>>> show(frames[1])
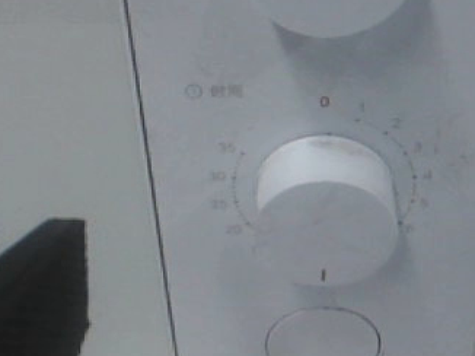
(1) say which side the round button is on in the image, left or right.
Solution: right
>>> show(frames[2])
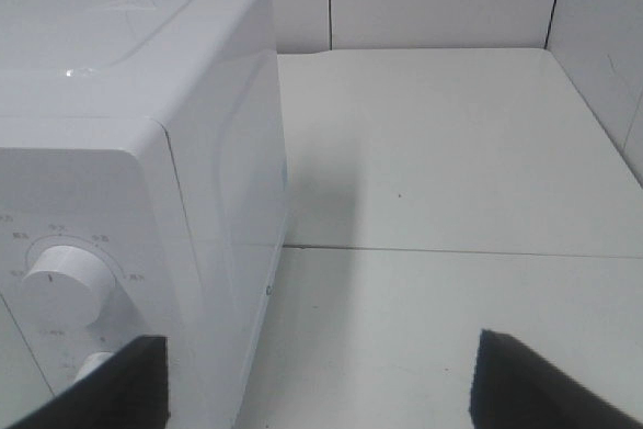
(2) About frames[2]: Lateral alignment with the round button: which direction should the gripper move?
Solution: left
